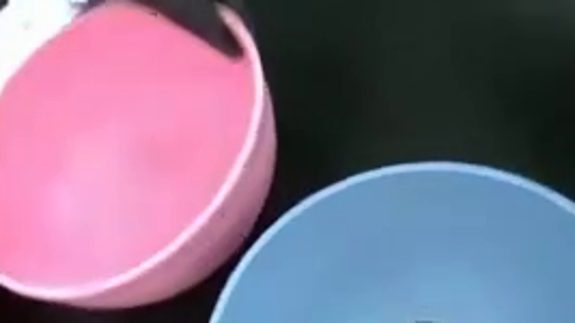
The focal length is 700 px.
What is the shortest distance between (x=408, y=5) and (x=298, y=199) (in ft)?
0.43

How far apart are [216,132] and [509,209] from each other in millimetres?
142

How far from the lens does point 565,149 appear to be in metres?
0.33

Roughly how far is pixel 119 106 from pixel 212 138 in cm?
5.6

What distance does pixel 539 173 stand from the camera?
0.32m

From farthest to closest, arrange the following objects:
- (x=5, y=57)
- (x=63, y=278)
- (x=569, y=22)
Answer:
1. (x=5, y=57)
2. (x=569, y=22)
3. (x=63, y=278)

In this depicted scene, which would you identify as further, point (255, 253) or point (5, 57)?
point (5, 57)

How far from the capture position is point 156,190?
34.0cm

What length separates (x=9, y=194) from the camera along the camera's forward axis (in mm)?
325

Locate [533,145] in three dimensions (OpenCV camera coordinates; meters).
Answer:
(0.114, -0.007, 0.331)

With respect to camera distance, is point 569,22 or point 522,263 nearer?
point 522,263

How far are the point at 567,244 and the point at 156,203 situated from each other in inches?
7.37

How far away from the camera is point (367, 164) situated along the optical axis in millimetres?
350

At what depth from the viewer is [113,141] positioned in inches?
13.95

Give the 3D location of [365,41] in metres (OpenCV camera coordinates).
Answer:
(0.042, -0.064, 0.396)

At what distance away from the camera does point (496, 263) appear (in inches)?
10.42

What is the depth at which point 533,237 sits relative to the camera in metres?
0.25

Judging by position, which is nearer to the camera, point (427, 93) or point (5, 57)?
point (427, 93)

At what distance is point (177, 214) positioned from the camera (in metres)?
0.33

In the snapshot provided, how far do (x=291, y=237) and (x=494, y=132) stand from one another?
13.7 centimetres

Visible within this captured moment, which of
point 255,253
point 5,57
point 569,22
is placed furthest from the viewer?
point 5,57

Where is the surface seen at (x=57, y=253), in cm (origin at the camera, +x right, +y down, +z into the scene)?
(-10.6, 4.2, 31.9)

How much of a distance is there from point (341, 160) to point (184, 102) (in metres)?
0.08
